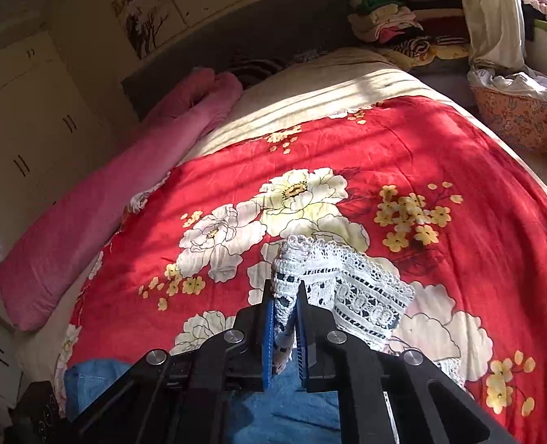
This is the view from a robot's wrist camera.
> What's the range from the camera to the surface at 415,157? Reply in plain English.
In camera coordinates, the surface at 415,157 has a depth of 324 millimetres.
> Depth comparison between the surface at 129,66 and the surface at 325,350: which is farther? Reply in plain English.
Comparing the surface at 325,350 and the surface at 129,66, the more distant object is the surface at 129,66.
> Given the surface at 184,151 and the surface at 97,107, return the one farther from the camera. Reply in plain English.
When the surface at 184,151 and the surface at 97,107 are compared by camera distance, the farther is the surface at 97,107.
> Which has more distance from the camera: the surface at 204,280 or the surface at 187,228? Reply in plain English.
Of the two, the surface at 187,228 and the surface at 204,280, the farther is the surface at 187,228.
> Next, the distance between the surface at 204,280 and the surface at 325,350. Reply in plain English.
A straight line from the surface at 204,280 to the surface at 325,350 would be 287 millimetres long.
